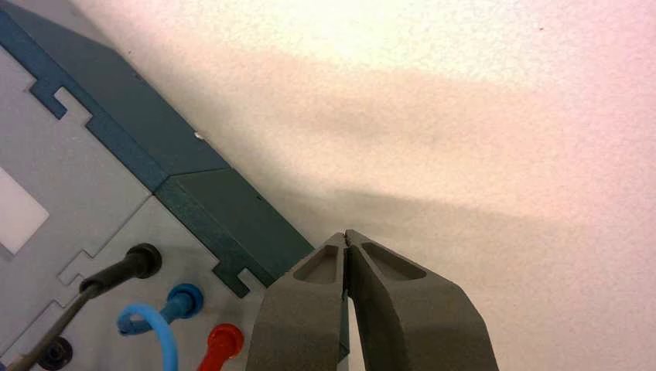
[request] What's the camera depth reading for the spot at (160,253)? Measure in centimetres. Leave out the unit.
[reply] 12.2
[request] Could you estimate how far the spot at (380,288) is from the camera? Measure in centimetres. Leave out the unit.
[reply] 8.6
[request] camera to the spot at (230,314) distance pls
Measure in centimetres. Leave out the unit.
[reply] 12.4
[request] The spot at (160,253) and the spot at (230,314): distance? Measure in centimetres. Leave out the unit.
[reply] 3.5
